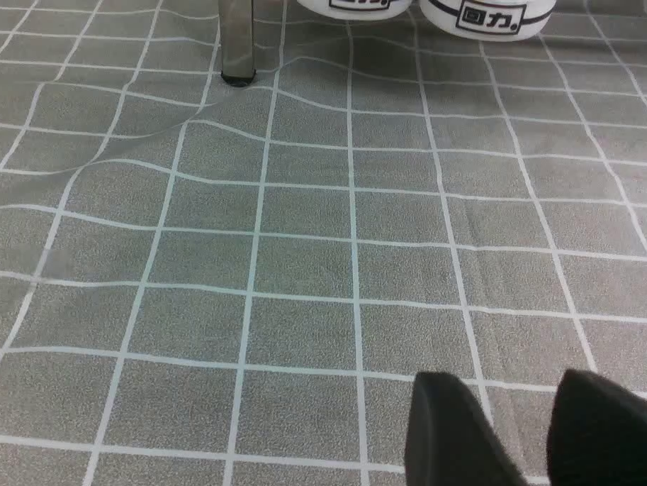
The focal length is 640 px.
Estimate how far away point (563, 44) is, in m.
0.464
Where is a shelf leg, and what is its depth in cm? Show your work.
Location: (237, 42)
Opposite edges: (219, 43), (254, 43)
Apparent span = 254 − 219 = 35 px
True span ≈ 2.1 cm
Depth = focal length × true span ÷ apparent span = 640 × 2.1 ÷ 35 = 38.4 cm
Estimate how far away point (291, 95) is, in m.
0.401
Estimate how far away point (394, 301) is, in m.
0.284
